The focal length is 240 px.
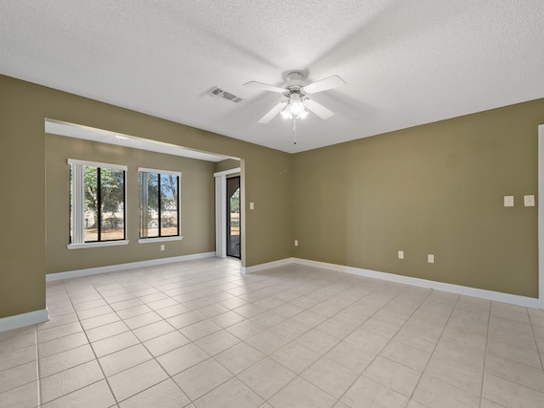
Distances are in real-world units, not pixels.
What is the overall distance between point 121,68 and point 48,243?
386 cm

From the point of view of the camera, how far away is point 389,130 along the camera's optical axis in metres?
4.10

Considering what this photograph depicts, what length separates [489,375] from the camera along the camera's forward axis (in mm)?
1751

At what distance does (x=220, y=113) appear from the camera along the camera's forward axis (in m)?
3.42

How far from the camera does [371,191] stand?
174 inches

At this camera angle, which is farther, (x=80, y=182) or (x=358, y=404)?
(x=80, y=182)

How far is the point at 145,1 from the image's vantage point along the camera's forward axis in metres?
1.63

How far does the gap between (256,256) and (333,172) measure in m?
2.34

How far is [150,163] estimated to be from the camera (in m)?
5.70

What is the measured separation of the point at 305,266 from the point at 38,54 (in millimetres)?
5000

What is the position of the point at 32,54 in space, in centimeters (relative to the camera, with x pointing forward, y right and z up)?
(225, -212, 133)

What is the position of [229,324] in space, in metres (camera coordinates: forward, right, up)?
(2.65, -0.45, -1.30)

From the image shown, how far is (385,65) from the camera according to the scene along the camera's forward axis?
226cm

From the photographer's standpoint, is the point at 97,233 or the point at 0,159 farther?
the point at 97,233

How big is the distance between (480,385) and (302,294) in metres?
2.14

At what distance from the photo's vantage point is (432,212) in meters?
3.71

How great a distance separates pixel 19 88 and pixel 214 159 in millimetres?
3933

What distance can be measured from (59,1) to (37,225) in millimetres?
2255

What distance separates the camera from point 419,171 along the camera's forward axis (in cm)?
386

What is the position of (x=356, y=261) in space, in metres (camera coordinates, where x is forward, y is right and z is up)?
(4.61, 1.62, -1.10)

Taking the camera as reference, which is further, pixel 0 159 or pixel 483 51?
pixel 0 159

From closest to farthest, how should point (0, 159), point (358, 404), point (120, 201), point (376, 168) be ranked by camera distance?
point (358, 404)
point (0, 159)
point (376, 168)
point (120, 201)

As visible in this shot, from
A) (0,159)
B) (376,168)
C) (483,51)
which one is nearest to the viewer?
(483,51)
